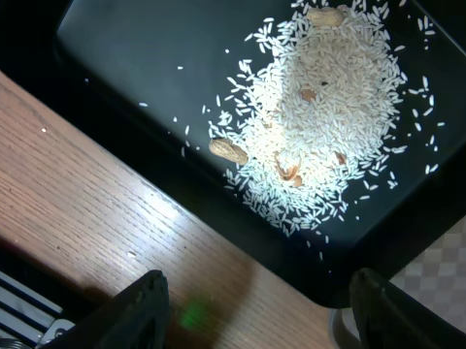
Input: How far from the camera would you say the black tray @ (95, 63) is?
Output: approx. 203 millimeters
Input: What's the lateral misalignment of the black tray @ (95, 63) relative to the jaws?
Output: left by 104 millimeters
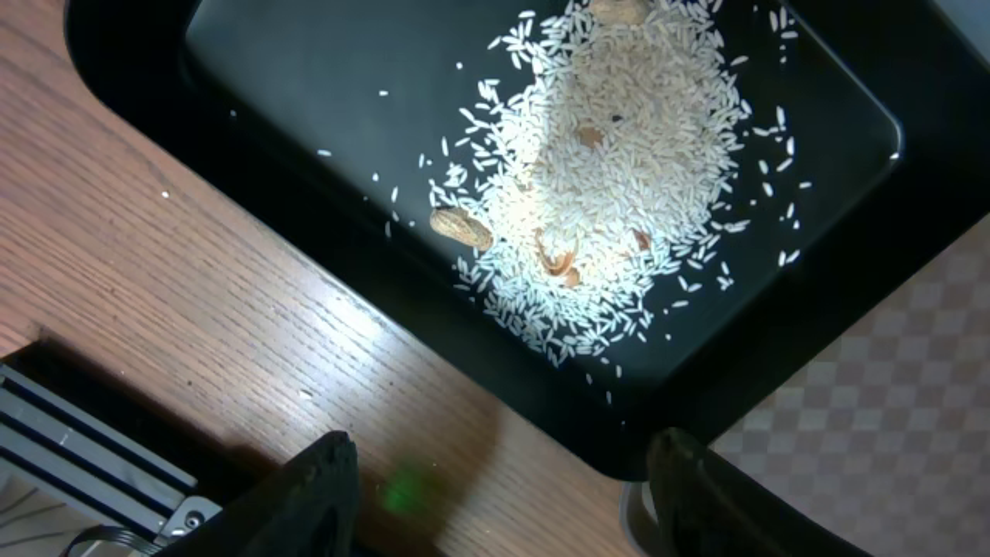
Input: How far from the camera would you say the black tray @ (294, 61) is?
Output: approx. 196 millimeters
Input: What's the lateral misalignment of the black tray @ (294, 61) relative to the jaws?
Output: left by 80 millimeters
